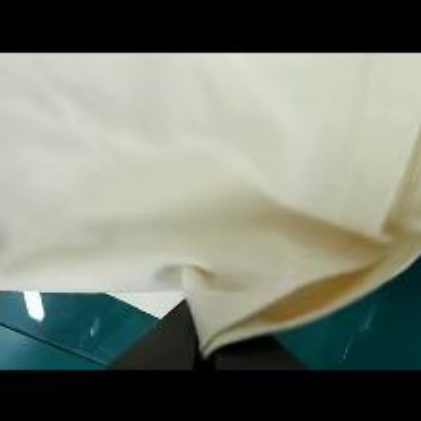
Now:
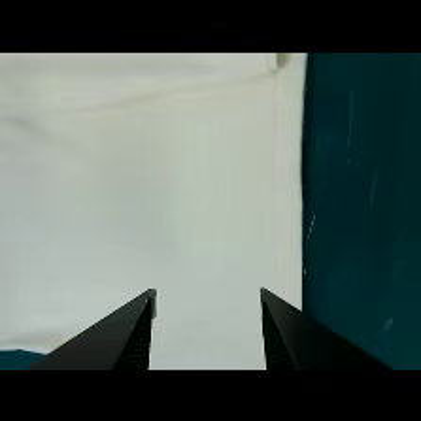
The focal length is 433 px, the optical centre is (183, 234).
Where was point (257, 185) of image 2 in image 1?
out of view
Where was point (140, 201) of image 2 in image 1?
out of view
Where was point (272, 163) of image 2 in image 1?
out of view
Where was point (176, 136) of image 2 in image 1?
out of view
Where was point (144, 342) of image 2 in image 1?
on the gripper
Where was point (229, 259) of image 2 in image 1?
out of view
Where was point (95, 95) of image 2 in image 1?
out of view
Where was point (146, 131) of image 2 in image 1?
out of view
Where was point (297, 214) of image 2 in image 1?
out of view
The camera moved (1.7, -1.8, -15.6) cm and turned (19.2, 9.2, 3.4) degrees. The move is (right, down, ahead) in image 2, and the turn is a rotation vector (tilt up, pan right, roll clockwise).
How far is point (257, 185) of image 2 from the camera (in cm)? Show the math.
In image 1: out of view, so can't triangulate
Depth by eye ≈ 29.3 cm
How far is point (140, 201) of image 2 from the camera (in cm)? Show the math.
In image 1: out of view, so can't triangulate
Depth by eye ≈ 31.8 cm
